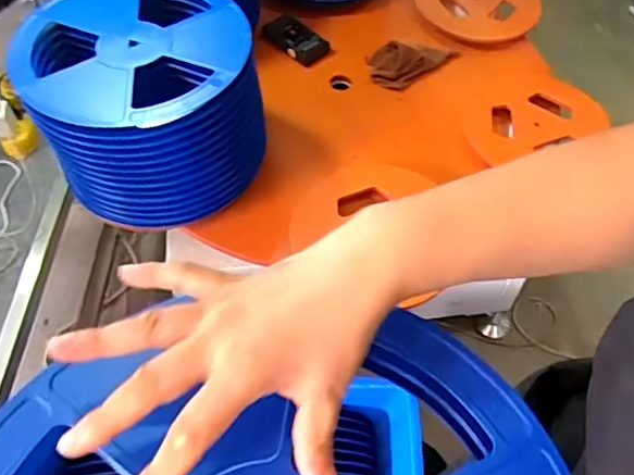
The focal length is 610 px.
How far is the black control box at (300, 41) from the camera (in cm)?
123.8
